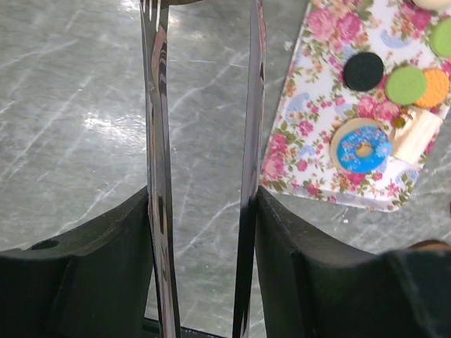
Q: Can you estimate how far the floral tray at <359, 10> is from the orange biscuit at <437, 80>?
A) 0.13 meters B) 0.24 meters
A: A
Q: the blue-iced doughnut, width
A) 0.03 meters B) 0.13 meters C) 0.06 meters D) 0.01 meters
A: C
